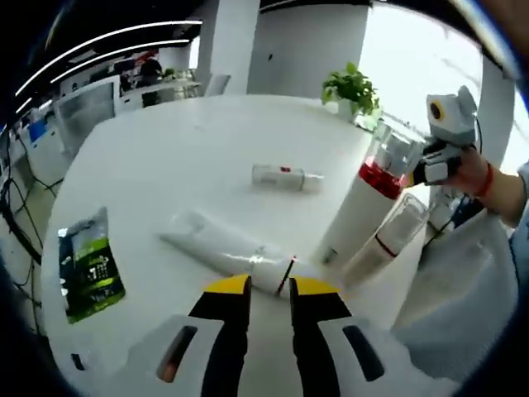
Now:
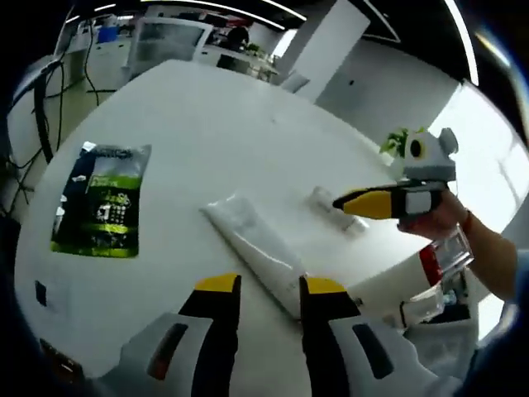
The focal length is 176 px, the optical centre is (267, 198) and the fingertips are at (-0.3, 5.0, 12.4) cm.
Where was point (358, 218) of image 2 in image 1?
[308, 174]
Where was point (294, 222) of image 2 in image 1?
[245, 208]
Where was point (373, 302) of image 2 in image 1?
[346, 242]
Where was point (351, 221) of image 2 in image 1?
[302, 178]
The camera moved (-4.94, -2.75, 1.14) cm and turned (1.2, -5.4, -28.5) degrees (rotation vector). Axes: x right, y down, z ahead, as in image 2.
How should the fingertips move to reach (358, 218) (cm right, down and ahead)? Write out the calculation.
In image 1: (308, 174)
Lens distortion: too large to triangulate
Estimated depth ≈ 26.4 cm
Right of the camera ≈ 15.1 cm
Down from the camera ≈ 3.4 cm
Offset = (right, down, depth) − fingertips = (15.1, 3.4, 26.4) − (-0.3, 5.0, 12.4) = (15.4, -1.6, 14.0) cm
Between the fingers? no
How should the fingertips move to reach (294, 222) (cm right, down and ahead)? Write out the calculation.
In image 1: (245, 208)
Lens distortion: small
Without the rotation = (245, 208) rotated by (-1.2, 5.4, 28.5) degrees = (258, 204)
Shift in x = 258 − 294 = -36 px
Pixels from centre = 258 − 267 = -9 px
Depth = (focal length × move right − pixels from centre × move ahead) / shift = (176 × (-4.94) − (-9) × 1.14) / (-36) = (-869.44 − (-10.26)) / (-36) = -859.18 / (-36) = 23.9 cm
Right of the camera = (x − centre x) × depth / focal length = (294 − 267) × 23.9 / 176 = 3.7 cm
Down from the camera = (y − centre y) × depth / focal length = (222 − 198) × 23.9 / 176 = 3.3 cm
Offset = (right, down, depth) − fingertips = (3.7, 3.3, 23.9) − (-0.3, 5.0, 12.4) = (4.0, -1.7, 11.5) cm
Between the fingers? no
